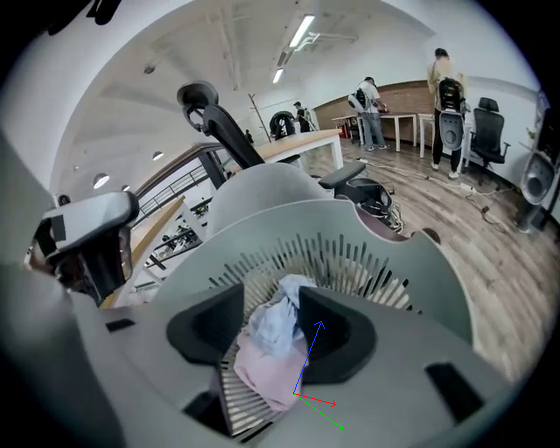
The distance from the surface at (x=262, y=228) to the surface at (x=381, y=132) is 3.14 m.
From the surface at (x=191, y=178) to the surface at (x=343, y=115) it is 6.06 m.
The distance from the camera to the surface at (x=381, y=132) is 1.81 m.
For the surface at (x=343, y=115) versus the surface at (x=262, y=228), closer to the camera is the surface at (x=262, y=228).
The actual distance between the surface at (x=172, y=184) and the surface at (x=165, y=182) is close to 0.32 m.
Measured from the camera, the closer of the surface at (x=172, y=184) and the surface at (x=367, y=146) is the surface at (x=367, y=146).
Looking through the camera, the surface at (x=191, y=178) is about 4.85 m away.
